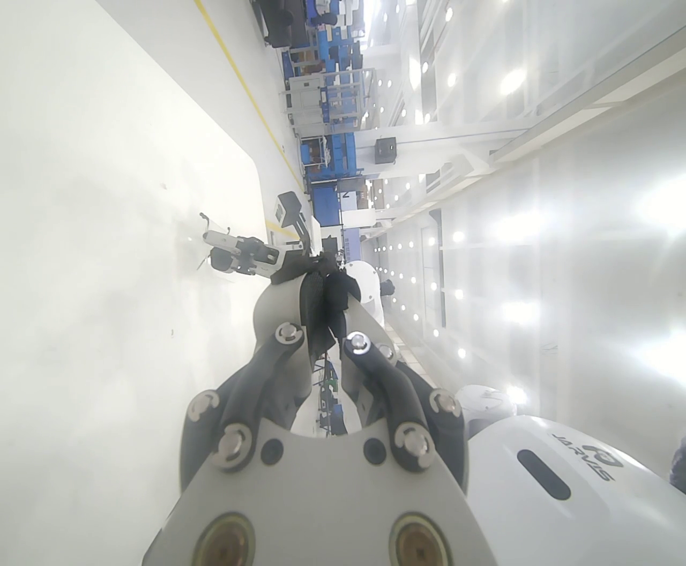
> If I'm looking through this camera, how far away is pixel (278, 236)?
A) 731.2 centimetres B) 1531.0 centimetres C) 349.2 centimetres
C) 349.2 centimetres
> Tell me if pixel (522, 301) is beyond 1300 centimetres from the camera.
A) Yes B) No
B) No
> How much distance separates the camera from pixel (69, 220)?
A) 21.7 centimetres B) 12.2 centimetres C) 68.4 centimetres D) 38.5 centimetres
A) 21.7 centimetres
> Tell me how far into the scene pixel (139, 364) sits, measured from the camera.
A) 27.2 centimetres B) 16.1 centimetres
A) 27.2 centimetres
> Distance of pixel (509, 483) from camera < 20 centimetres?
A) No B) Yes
A) No
